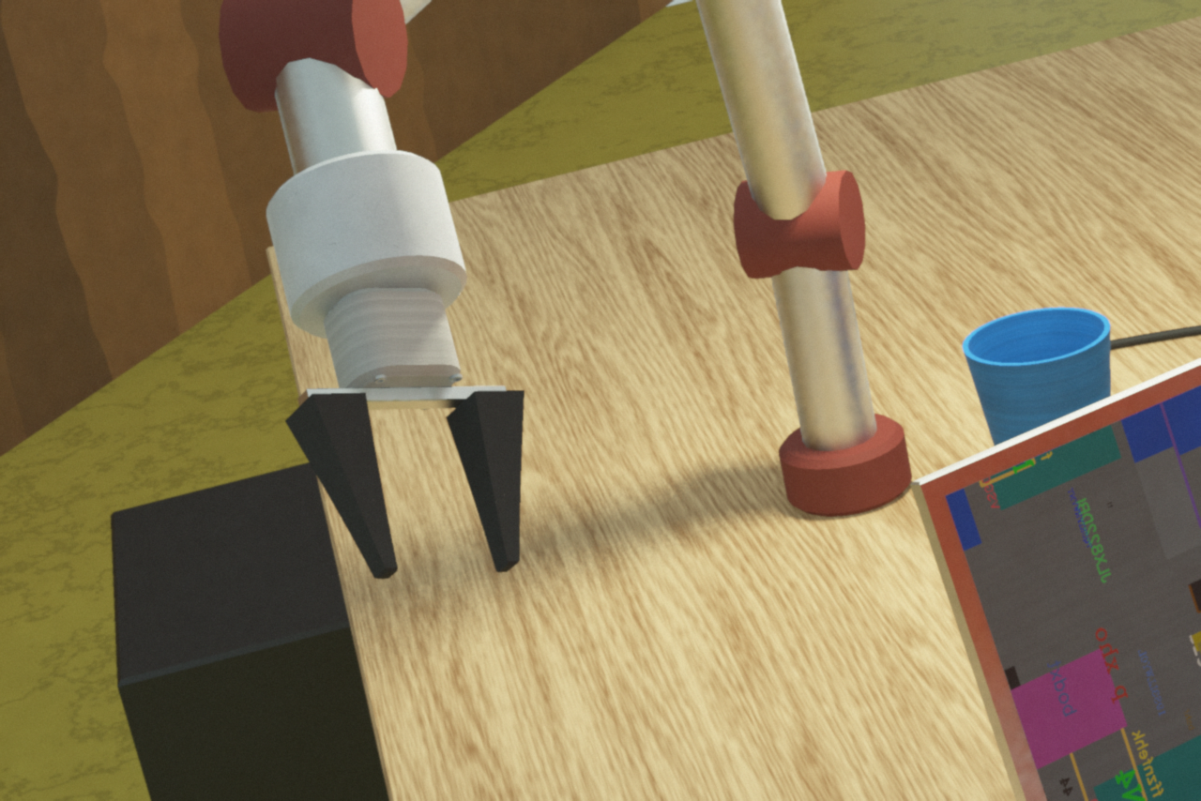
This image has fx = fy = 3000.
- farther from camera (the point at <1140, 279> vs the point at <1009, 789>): the point at <1140, 279>
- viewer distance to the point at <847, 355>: 1.6 meters
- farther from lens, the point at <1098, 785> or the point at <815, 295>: the point at <815, 295>
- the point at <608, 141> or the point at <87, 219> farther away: the point at <608, 141>
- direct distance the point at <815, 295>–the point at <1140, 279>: 0.4 meters
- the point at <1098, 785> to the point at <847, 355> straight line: 0.5 meters
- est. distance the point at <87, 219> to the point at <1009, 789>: 3.4 meters
